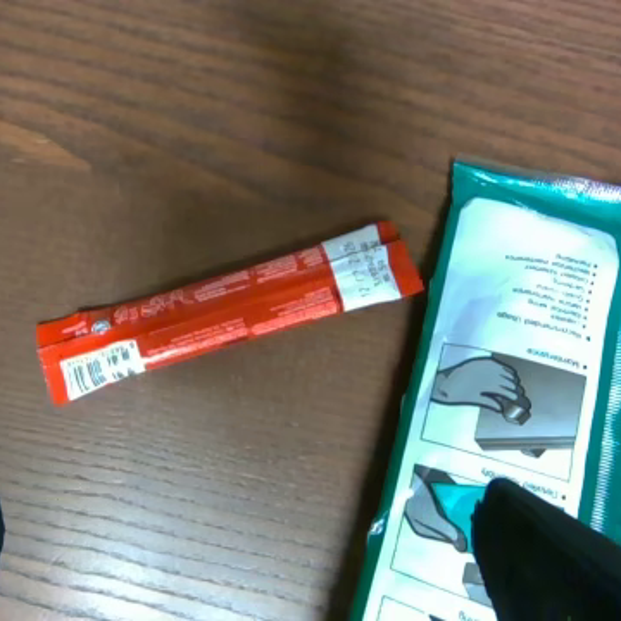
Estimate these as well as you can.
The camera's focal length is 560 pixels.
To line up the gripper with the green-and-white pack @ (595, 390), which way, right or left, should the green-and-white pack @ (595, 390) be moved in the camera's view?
Left
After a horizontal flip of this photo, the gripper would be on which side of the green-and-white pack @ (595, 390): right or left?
Right
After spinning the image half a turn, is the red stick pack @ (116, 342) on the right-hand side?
Yes
